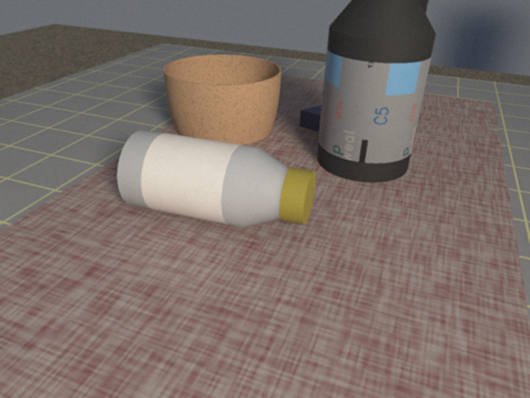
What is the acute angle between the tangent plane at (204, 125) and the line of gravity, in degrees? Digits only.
8
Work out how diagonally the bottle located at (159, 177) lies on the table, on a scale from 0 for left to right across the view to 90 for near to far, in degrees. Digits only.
17
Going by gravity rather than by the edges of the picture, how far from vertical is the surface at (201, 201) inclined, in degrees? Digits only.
2
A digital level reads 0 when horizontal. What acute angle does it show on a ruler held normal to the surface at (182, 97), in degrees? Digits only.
2
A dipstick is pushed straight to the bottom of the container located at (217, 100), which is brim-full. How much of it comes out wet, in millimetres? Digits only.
48
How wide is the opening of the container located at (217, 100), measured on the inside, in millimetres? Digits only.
93
